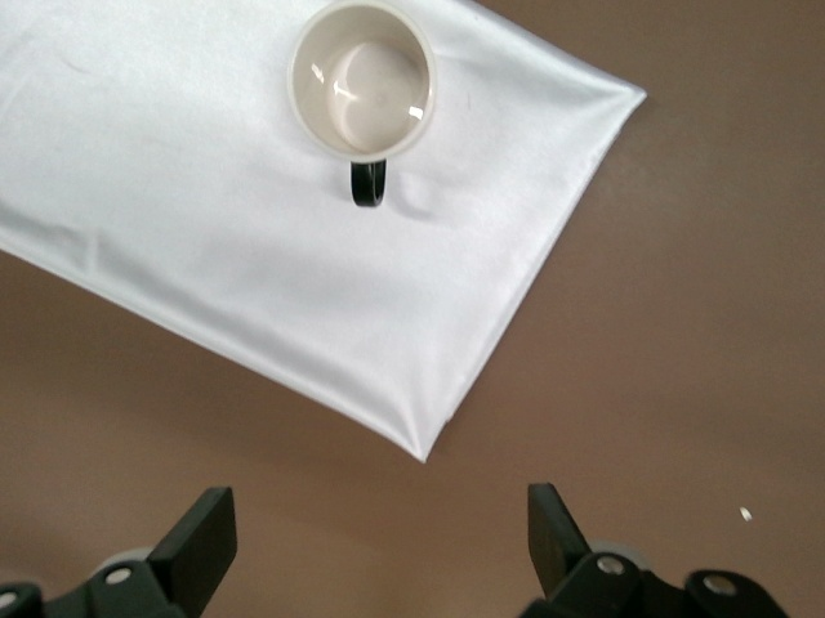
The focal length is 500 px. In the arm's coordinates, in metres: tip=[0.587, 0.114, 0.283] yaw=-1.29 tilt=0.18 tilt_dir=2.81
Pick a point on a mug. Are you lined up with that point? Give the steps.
Mug: pixel (362, 67)
Going straight down, the gripper lands at: (432, 297)
Offset right in the picture: about -0.053 m
Offset up in the picture: about 0.183 m
Picture right, in the arm's axes = (cos(yaw), sin(yaw)) = (cos(-1.29), sin(-1.29)) = (0.277, -0.961)
Picture up, in the arm's axes = (-sin(yaw), cos(yaw)) = (0.961, 0.277)
Move = offset right * picture right + offset up * picture up = -0.053 * (0.277, -0.961) + 0.183 * (0.961, 0.277) = (0.161, 0.102) m
New position = tip + move = (0.587, 0.114) + (0.161, 0.102) = (0.748, 0.216) m
Distance to move = sqrt(0.161^2 + 0.102^2) = 0.191 m
Lined up (within 0.02 m)? 0.191 >= 0.02, so no
